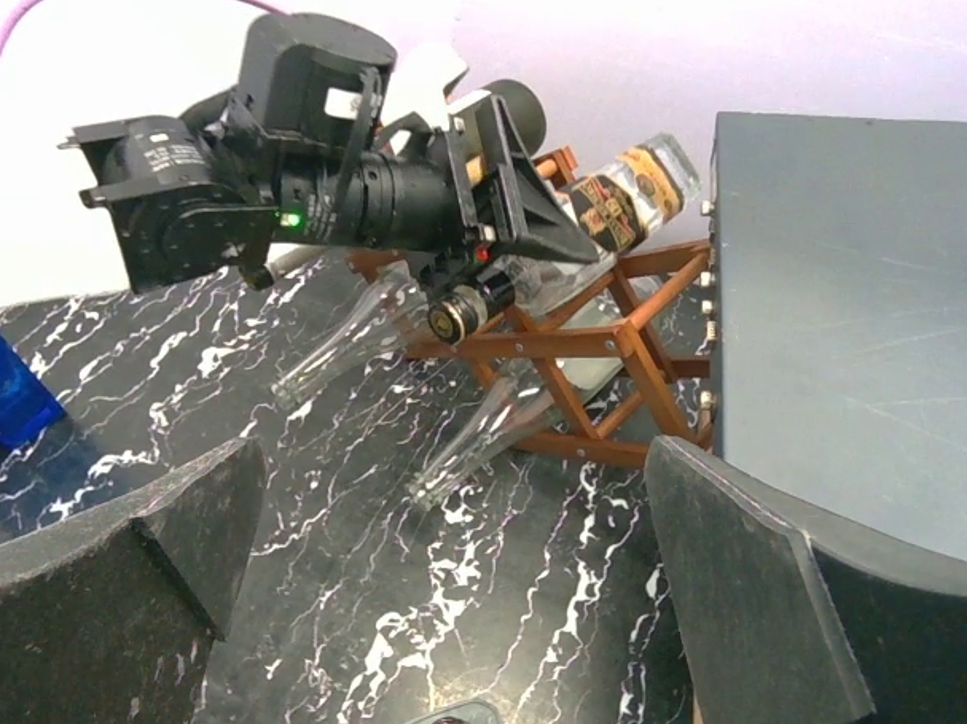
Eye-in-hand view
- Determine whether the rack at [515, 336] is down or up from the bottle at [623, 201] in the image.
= down
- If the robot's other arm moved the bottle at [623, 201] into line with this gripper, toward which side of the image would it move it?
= left
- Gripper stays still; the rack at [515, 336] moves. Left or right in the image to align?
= left
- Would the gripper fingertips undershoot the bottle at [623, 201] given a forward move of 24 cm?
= yes
